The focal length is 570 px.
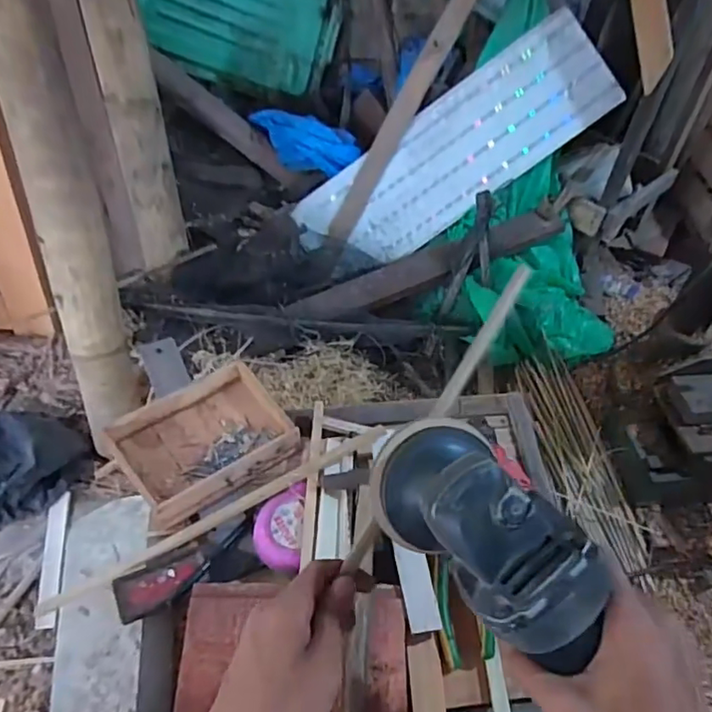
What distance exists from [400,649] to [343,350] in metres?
0.652

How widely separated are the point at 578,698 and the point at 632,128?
1040 millimetres

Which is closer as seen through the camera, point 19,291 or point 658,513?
point 658,513

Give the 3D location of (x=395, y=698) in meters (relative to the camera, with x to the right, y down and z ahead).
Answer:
(0.031, 0.271, 0.430)

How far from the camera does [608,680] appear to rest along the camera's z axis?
0.276 metres

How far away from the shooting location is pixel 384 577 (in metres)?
0.483

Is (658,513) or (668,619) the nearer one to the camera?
(668,619)

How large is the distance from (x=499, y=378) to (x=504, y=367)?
0.025m

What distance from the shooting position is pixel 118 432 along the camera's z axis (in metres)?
0.588

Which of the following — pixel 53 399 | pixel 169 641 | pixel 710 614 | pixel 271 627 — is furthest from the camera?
pixel 53 399

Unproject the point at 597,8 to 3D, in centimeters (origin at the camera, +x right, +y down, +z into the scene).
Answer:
(55.2, -78.9, 132.6)

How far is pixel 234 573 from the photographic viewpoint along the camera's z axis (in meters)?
0.525

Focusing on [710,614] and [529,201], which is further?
[529,201]

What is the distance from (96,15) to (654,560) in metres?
1.167

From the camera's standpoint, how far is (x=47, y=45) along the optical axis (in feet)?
2.550

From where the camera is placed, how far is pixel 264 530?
0.518m

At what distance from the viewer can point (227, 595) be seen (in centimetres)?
47.4

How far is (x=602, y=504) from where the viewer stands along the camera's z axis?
0.900 metres

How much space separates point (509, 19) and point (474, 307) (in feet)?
1.766

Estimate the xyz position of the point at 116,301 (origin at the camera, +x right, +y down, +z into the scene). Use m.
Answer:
(-0.364, -0.080, 0.913)

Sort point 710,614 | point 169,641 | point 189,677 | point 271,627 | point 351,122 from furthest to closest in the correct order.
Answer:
point 351,122 > point 710,614 > point 169,641 > point 189,677 > point 271,627

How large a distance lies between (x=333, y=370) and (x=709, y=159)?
1.030 meters

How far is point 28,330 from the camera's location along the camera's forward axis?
115.3 centimetres
